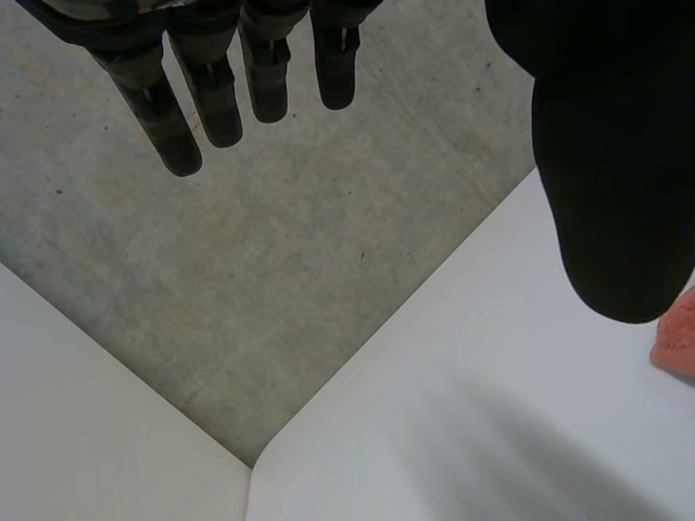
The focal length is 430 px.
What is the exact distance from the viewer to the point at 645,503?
0.20 m

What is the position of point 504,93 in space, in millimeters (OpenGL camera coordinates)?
(244, 267, -664)

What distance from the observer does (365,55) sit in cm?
62.7

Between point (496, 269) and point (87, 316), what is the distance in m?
0.57

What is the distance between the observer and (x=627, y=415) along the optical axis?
0.24 m

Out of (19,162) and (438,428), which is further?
(19,162)

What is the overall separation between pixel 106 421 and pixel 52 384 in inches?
2.82

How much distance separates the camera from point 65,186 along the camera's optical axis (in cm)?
58.7

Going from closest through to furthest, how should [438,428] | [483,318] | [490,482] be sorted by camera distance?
[490,482], [438,428], [483,318]

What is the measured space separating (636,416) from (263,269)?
0.50 metres

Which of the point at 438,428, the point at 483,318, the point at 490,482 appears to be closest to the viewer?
the point at 490,482

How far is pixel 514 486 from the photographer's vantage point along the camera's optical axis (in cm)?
26.3

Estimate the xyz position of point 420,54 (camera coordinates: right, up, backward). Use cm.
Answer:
(10.9, 31.6, -63.9)

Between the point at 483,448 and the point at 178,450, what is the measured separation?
41.3cm

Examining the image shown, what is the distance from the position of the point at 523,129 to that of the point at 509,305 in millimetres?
380

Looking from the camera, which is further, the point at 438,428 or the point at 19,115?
the point at 19,115

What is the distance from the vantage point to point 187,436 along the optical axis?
1.938 feet

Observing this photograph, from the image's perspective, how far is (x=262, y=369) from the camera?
656 millimetres

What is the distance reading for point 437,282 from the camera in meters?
0.63

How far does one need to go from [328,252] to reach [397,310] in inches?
5.58

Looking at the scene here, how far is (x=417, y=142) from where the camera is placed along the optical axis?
0.65 m

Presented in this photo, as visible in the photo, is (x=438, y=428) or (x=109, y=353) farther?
(x=109, y=353)

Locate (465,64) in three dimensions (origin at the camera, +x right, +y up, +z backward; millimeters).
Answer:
(179, 306, -650)
